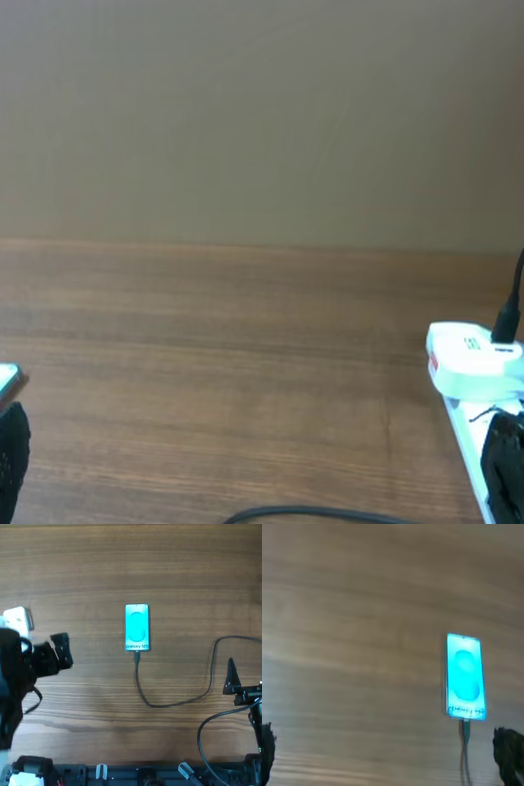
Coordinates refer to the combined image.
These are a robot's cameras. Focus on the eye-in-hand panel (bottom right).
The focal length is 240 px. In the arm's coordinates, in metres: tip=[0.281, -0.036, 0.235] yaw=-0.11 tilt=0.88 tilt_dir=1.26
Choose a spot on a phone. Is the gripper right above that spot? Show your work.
Phone: at (465, 677)
Going straight down, the gripper lands at: (344, 750)
Offset right in the picture ~ 0.199 m
Offset up in the picture ~ 0.122 m
Picture right, in the arm's axes = (cos(yaw), sin(yaw)) = (cos(-0.11), sin(-0.11)) = (0.994, -0.110)
Picture up, in the arm's axes = (-sin(yaw), cos(yaw)) = (0.110, 0.994)
Move = offset right * picture right + offset up * picture up = 0.199 * (0.994, -0.110) + 0.122 * (0.110, 0.994) = (0.211, 0.099) m
Goal = tip + move = (0.281, -0.036) + (0.211, 0.099) = (0.492, 0.063) m
Distance to move = sqrt(0.211**2 + 0.099**2) = 0.233 m
Lined up (within 0.02 m)? 0.233 >= 0.02, so no
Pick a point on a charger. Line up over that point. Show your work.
Charger: at (466, 729)
Going straight down, the gripper lands at: (344, 750)
Offset right in the picture ~ 0.191 m
Offset up in the picture ~ 0.034 m
Picture right, in the arm's axes = (cos(yaw), sin(yaw)) = (cos(-0.11), sin(-0.11)) = (0.994, -0.110)
Picture up, in the arm's axes = (-sin(yaw), cos(yaw)) = (0.110, 0.994)
Move = offset right * picture right + offset up * picture up = 0.191 * (0.994, -0.110) + 0.034 * (0.110, 0.994) = (0.194, 0.013) m
Goal = tip + move = (0.281, -0.036) + (0.194, 0.013) = (0.475, -0.023) m
Distance to move = sqrt(0.194**2 + 0.013**2) = 0.194 m
Lined up before moving (within 0.02 m)? 0.194 >= 0.02, so no
